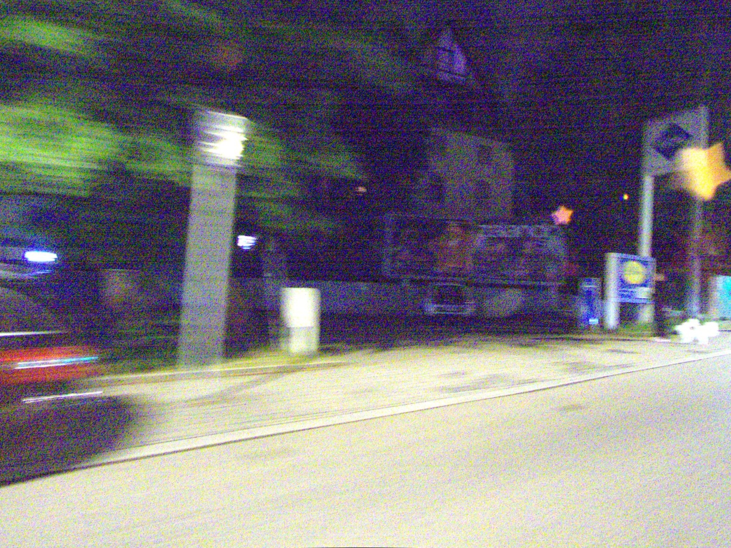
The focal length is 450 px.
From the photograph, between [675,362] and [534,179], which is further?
[534,179]

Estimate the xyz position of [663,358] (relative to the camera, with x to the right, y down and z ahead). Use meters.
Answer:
(5.60, 1.52, 8.48)

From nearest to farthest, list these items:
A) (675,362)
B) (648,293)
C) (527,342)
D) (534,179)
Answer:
(675,362) < (527,342) < (648,293) < (534,179)

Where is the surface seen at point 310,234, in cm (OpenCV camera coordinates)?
(-267, -181, 2185)

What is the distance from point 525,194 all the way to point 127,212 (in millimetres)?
60214

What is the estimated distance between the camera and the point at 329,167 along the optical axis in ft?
21.3

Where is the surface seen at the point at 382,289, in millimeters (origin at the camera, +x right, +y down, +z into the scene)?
(773, 702, 20753)

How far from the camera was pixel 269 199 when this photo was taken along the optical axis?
268 inches

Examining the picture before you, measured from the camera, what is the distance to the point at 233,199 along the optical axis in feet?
28.6

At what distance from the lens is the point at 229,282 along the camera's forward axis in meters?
7.91

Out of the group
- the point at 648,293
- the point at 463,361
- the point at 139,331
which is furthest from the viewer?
the point at 648,293

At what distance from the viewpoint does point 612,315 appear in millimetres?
16118

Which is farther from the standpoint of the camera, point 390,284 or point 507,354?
point 390,284

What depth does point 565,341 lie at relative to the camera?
33.7ft

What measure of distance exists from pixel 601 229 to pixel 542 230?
3.23 m

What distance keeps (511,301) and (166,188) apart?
17.7 metres

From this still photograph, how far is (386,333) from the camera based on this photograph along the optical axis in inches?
470

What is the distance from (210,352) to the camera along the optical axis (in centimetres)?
739

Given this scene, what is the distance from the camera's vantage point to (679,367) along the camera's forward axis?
7764 mm

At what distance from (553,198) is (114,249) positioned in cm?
1542

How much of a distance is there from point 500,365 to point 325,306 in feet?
45.0

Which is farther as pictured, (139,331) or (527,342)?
(527,342)

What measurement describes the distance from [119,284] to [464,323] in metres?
11.1
